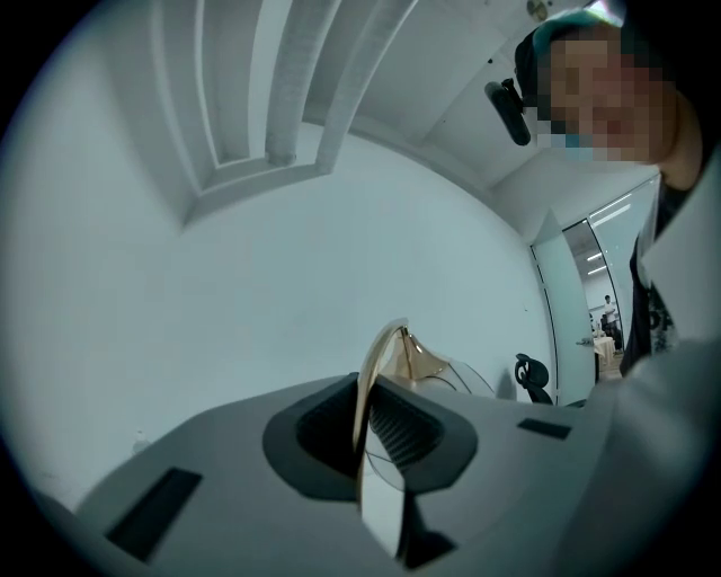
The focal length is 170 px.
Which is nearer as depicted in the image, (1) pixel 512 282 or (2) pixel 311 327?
(2) pixel 311 327

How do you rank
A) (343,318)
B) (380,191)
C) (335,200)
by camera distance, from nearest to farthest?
(343,318), (335,200), (380,191)

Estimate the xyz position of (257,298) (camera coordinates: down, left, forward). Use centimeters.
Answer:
(3.0, 31.9, 47.8)

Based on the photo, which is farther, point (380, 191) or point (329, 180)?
point (380, 191)

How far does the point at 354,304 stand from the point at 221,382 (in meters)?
0.484

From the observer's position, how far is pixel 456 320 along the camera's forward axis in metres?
0.751

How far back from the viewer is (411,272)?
72.9 cm

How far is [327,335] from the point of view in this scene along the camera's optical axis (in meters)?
0.524

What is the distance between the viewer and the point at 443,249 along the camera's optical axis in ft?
2.856

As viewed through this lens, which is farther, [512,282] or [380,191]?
[512,282]

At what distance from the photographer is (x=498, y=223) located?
1.447 m

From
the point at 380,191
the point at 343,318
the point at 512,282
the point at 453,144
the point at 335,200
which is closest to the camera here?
the point at 343,318

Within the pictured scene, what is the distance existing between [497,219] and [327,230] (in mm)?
1902

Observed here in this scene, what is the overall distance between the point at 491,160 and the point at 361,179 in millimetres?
2331

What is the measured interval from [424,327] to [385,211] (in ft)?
1.878

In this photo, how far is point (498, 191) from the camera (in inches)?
79.23

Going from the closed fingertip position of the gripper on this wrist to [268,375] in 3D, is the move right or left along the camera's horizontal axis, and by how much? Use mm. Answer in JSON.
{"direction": "left", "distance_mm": 275}

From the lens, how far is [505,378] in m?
0.805

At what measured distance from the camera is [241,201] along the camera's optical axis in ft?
1.763

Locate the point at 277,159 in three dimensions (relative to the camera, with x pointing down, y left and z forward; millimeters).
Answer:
(-581, 372, 610)

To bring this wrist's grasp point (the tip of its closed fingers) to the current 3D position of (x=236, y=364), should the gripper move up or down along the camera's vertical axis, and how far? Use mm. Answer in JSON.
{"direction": "down", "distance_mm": 166}

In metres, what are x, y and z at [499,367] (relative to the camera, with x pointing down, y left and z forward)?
(0.482, -0.840, 0.800)

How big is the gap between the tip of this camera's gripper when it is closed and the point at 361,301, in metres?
0.489

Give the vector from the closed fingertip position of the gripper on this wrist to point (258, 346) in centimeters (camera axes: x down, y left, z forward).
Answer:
(11.8, 30.7, 33.1)

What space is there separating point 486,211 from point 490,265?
749 mm

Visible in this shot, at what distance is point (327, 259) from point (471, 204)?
144.7cm

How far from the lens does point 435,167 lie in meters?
1.550
